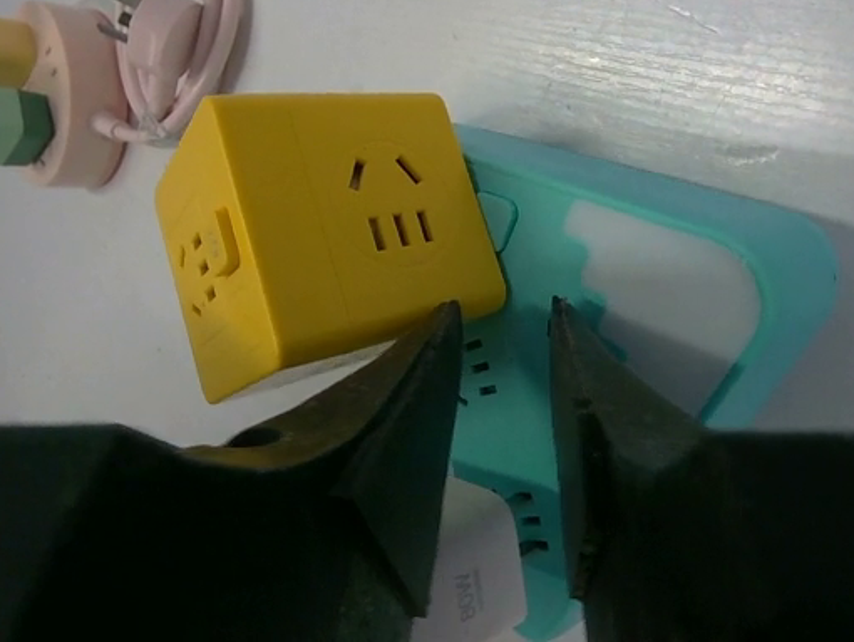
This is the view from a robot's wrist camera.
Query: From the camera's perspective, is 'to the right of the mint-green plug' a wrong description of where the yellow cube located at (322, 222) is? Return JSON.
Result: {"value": "no"}
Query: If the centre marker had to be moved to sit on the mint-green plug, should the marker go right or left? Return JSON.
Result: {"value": "left"}
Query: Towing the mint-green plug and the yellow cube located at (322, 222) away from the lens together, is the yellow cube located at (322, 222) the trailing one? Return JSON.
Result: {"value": "yes"}
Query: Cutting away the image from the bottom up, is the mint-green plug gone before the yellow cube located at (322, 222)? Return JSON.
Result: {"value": "no"}
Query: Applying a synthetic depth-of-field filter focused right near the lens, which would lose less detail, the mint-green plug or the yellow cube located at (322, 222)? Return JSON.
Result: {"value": "the yellow cube"}
